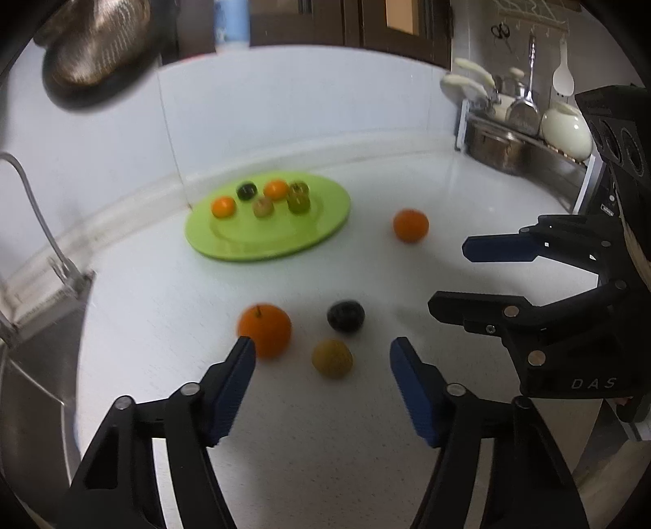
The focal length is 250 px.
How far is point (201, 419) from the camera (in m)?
0.061
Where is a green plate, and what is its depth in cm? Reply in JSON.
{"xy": [243, 236], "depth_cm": 28.3}
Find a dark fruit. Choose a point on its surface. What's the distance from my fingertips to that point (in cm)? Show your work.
Where the fingertips would meet: at (322, 341), depth ≈ 13.1 cm
Dark fruit: at (346, 315), depth ≈ 17.7 cm
Ahead = object depth − fingertip depth = 17.7 − 13.1 = 4.6 cm
Right of the fingertips ≈ 1.7 cm
Down from the fingertips ≈ -0.7 cm
Straight-line distance = √(ahead² + right² + down²) = √(4.6² + 1.7² + (-0.7)²) = 5.0 cm
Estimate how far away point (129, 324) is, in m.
0.197
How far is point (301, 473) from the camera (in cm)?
11.7
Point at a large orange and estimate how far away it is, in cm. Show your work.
Location: (265, 324)
Edge pixels: (248, 308), (284, 349)
Size in pixels = √((284 − 248)² + (349 − 308)²) = 55 px
Real size ≈ 3.8 cm
Distance from the camera = focal length × real size / size in pixels = 250 × 3.8 / 55 = 17.3 cm
